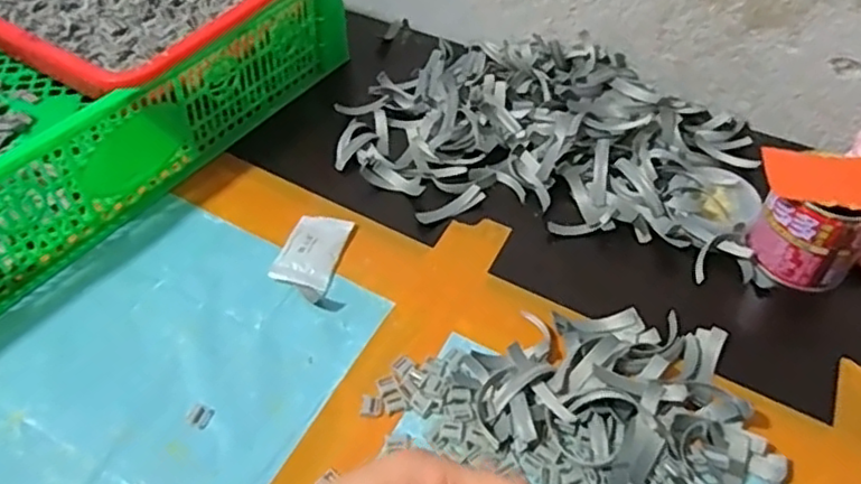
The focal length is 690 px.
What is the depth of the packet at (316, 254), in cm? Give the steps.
Edge pixels: (346, 220), (311, 301)
True size ~ 6.2 cm
Size in pixels = sqrt((346 - 311)**2 + (301 - 220)**2) = 88 px
Distance from the camera = focal length * true size / size in pixels = 690 * 6.2 / 88 = 48.6 cm
